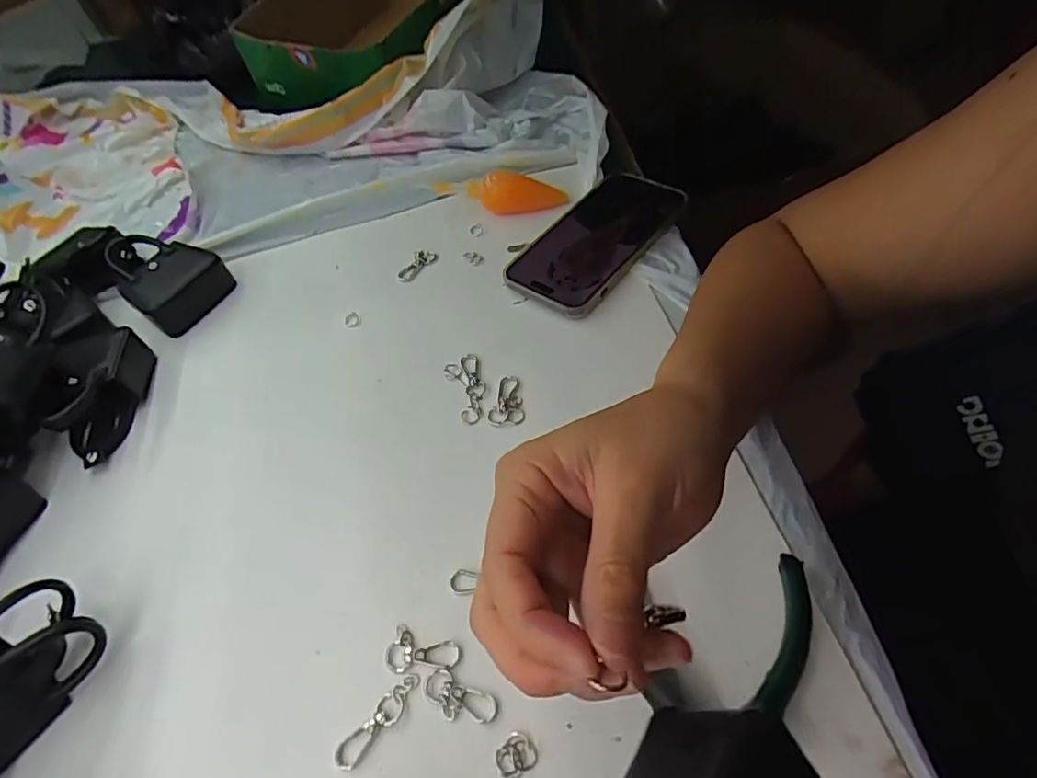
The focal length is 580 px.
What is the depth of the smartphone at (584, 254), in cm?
46.5
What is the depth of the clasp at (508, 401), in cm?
39.6
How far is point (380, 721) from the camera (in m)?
0.287
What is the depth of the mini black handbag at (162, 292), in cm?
51.4
